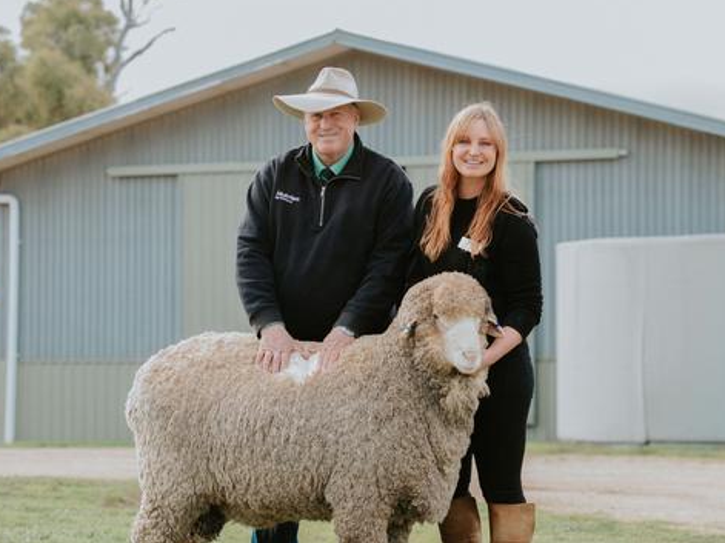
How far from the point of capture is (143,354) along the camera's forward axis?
18.3m

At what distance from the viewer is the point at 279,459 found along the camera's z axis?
5.14 metres

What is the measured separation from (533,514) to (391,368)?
3.02ft

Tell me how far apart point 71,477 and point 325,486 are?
8308 mm

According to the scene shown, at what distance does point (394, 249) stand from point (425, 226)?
0.15m

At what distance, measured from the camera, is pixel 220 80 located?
1778 cm

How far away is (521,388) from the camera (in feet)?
17.9

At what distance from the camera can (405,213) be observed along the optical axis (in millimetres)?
5564

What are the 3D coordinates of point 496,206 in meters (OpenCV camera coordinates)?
(0.50, -0.24, 5.44)

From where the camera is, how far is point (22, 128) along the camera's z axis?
98.0 feet

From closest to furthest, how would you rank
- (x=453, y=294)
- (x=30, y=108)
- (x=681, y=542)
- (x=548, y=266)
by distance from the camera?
1. (x=453, y=294)
2. (x=681, y=542)
3. (x=548, y=266)
4. (x=30, y=108)

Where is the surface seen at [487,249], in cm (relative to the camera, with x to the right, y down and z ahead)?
(46, -8, 545)

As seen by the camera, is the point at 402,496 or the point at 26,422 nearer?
the point at 402,496

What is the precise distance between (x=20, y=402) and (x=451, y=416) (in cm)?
1424

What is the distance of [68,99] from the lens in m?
30.7

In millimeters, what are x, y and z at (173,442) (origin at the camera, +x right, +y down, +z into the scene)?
(-691, 623, 5324)

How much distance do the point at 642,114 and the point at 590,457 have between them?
417 centimetres

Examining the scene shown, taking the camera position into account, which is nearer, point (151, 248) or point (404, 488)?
point (404, 488)

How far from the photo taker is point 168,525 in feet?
17.4

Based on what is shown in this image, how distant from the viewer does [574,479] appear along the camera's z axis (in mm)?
13178

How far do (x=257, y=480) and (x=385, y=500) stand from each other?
46 centimetres

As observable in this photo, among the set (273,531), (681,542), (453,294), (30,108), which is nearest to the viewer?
(453,294)

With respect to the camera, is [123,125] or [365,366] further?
[123,125]
